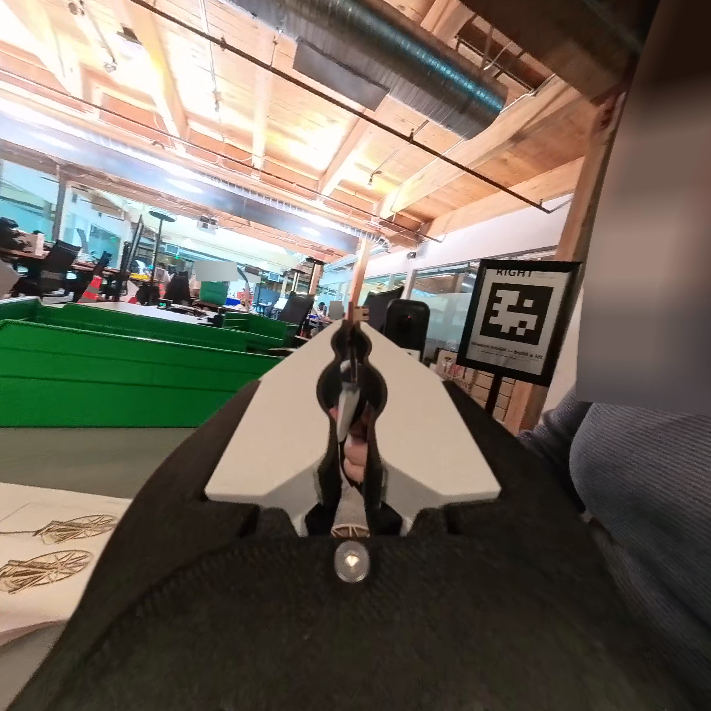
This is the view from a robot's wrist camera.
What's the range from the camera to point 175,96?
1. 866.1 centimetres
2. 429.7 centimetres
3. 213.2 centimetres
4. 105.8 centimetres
2. 429.7 centimetres
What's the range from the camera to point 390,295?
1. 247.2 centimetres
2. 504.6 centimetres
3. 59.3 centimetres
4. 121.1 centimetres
4. 121.1 centimetres
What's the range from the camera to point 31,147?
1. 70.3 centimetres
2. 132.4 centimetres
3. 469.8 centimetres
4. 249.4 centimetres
3. 469.8 centimetres
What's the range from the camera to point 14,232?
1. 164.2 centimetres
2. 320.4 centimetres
2. 320.4 centimetres
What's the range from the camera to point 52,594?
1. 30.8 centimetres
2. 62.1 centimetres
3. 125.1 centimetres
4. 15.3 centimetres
4. 15.3 centimetres
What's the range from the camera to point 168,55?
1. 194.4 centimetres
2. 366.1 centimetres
2. 366.1 centimetres
